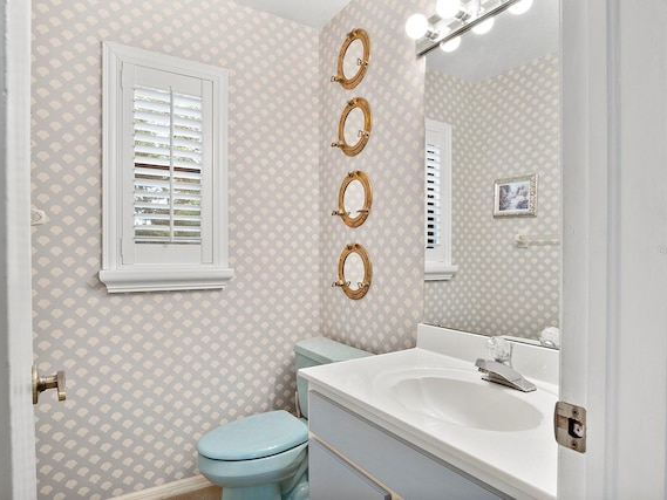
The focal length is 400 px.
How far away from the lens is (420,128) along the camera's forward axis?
1.64 m

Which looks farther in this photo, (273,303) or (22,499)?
(273,303)

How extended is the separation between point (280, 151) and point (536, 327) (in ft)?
5.01

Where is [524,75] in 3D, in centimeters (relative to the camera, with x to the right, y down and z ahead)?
(62, -57, 129)

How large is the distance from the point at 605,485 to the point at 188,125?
6.48ft

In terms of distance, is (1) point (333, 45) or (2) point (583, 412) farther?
(1) point (333, 45)

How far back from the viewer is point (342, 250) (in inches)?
81.6

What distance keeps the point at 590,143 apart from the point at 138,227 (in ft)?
5.85

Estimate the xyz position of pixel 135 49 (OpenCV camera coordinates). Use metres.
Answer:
(-0.91, -0.92, 1.80)

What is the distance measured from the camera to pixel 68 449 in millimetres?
1677

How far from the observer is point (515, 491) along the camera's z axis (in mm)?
716

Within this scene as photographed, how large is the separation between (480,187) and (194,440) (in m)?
1.77

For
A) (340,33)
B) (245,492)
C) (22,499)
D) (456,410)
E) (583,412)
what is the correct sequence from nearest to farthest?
(22,499), (583,412), (456,410), (245,492), (340,33)

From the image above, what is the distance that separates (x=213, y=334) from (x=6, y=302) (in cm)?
172

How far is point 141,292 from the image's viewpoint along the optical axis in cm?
183

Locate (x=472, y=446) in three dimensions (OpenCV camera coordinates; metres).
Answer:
(0.28, 0.40, 0.81)

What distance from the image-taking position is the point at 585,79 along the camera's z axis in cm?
50

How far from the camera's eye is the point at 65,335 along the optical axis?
5.50ft

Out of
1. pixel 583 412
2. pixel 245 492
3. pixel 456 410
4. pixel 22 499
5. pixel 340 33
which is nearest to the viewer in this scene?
pixel 22 499

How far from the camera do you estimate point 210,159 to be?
197 centimetres

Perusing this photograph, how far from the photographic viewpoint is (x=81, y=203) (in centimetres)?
171

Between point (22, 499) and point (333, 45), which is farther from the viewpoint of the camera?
point (333, 45)

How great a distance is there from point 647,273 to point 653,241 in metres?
0.04
